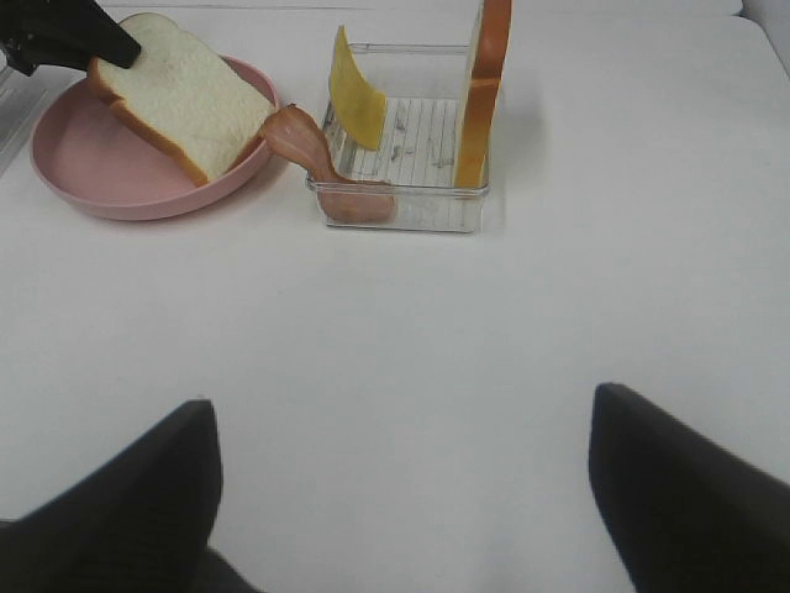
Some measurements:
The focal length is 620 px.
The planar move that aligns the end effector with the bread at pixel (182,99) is 16 centimetres to the left and 3 centimetres up.
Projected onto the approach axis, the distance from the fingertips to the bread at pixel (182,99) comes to 42 centimetres.
